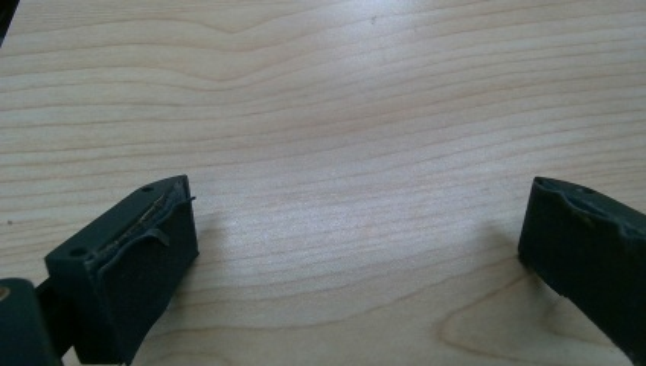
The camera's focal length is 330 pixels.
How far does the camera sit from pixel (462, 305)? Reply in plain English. That's 117 mm.
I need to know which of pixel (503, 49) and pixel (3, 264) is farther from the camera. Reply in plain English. Pixel (503, 49), it's more distant.
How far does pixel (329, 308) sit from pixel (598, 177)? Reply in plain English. Looks like 121 mm.
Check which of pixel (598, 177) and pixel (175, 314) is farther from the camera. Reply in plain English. It would be pixel (598, 177).
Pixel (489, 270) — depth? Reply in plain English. It's 122 mm away.
